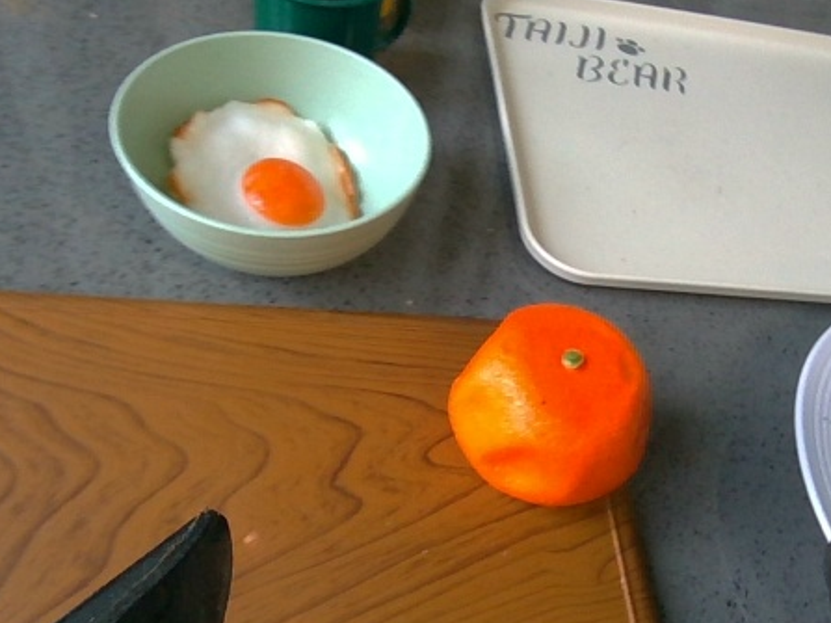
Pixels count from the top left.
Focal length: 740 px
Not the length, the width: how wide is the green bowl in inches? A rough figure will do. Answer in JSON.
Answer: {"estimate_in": 5}
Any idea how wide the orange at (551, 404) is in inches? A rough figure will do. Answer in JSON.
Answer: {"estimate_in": 3}
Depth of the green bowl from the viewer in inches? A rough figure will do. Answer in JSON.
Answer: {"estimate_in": 14}
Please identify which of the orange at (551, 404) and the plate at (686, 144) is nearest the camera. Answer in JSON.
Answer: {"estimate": "orange"}
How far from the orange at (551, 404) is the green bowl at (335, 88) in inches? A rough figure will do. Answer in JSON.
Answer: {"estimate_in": 8}
